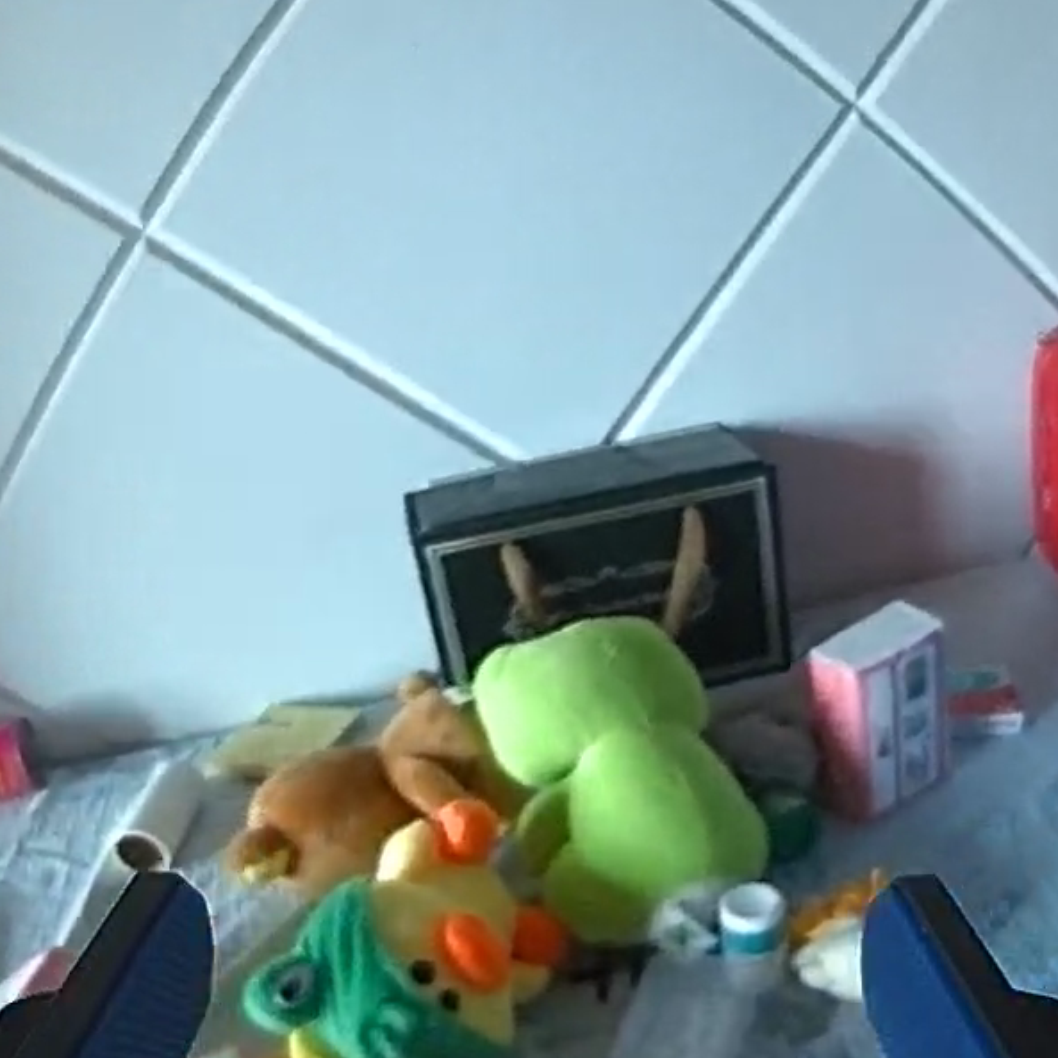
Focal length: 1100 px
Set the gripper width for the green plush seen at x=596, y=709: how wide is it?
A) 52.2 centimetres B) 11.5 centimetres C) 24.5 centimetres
B)

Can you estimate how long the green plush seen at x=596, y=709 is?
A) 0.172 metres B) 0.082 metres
A)

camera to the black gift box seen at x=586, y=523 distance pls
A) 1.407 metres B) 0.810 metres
B)

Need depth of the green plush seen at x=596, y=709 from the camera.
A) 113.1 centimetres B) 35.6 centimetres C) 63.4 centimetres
C)

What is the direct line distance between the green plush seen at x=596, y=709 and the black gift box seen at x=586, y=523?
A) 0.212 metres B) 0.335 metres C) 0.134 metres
A)

